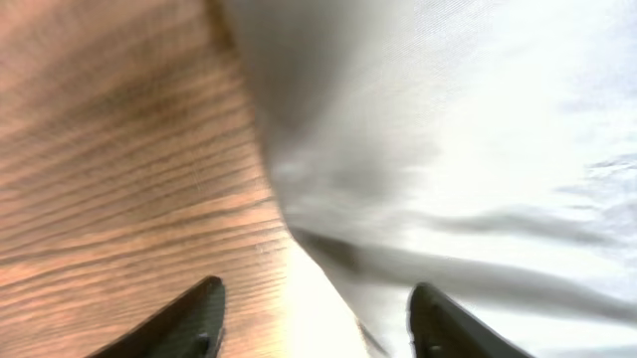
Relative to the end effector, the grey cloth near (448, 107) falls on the right.
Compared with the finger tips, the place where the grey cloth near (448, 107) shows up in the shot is higher.
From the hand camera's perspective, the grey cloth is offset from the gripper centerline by 1.5 inches up.
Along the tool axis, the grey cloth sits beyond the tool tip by 2.9 inches.
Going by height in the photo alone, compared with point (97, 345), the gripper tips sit higher.
